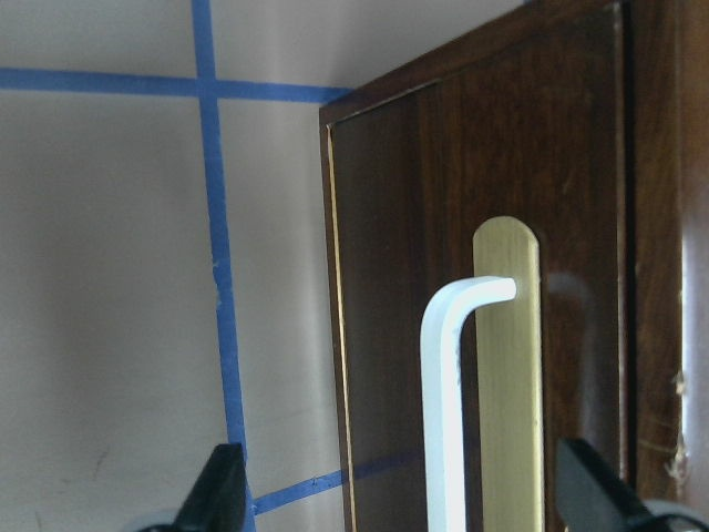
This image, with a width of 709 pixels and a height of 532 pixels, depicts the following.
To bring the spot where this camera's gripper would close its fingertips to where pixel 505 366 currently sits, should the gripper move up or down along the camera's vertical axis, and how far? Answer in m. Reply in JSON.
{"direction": "up", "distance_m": 0.023}

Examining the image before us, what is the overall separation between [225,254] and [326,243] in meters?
0.062

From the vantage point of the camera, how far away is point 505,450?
183mm

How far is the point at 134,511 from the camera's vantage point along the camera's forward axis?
0.271 m

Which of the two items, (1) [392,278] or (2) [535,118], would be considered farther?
(1) [392,278]

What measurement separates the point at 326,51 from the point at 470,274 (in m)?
0.181

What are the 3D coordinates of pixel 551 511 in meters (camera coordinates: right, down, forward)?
(0.064, 0.081, 0.171)

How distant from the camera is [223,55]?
0.911 ft

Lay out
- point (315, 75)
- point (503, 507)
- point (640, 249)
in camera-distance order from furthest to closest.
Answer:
1. point (315, 75)
2. point (503, 507)
3. point (640, 249)

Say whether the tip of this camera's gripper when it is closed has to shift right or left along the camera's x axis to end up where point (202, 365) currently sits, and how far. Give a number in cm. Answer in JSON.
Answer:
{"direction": "left", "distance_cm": 9.8}

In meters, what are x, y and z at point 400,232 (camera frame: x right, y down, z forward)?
(0.020, -0.017, 0.241)

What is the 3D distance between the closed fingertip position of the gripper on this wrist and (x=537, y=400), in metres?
0.050

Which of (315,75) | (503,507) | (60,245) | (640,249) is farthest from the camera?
(315,75)

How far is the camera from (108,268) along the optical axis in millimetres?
258

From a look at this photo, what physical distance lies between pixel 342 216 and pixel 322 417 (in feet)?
0.413

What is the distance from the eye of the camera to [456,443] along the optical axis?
167mm

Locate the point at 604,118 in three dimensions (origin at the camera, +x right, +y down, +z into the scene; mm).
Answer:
(68, -41, 141)

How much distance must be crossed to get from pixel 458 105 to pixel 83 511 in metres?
0.264

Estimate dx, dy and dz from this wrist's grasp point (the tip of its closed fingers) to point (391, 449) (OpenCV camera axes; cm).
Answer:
(0.6, 3.8, 11.0)

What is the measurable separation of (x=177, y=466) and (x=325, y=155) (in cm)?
19.3

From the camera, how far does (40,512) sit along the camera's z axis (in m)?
0.250

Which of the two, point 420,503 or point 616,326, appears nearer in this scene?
point 616,326

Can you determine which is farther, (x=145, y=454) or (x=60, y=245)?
(x=145, y=454)

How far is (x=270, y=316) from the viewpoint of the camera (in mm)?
300

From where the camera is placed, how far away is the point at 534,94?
0.162 m

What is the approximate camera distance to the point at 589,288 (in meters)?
0.149

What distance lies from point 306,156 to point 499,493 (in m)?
0.205
